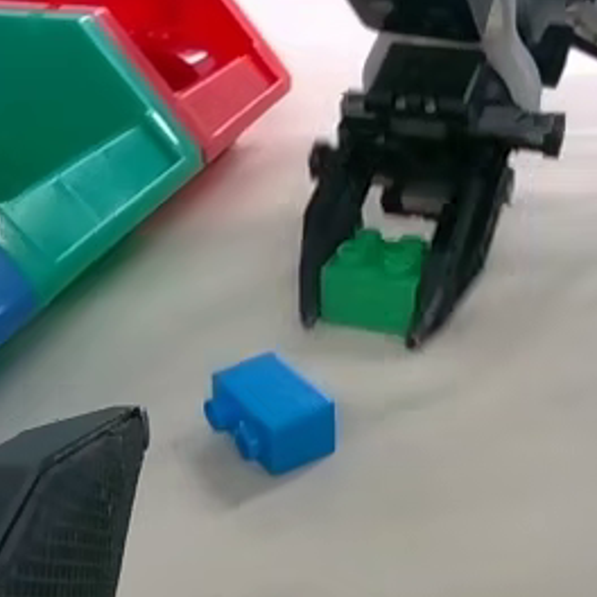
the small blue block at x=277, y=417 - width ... 2.6 centimeters
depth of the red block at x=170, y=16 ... 44.2 centimeters
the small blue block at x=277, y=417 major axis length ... 3.6 centimeters
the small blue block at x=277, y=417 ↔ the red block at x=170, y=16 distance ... 30.3 centimeters
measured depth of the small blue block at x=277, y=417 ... 22.2 centimeters
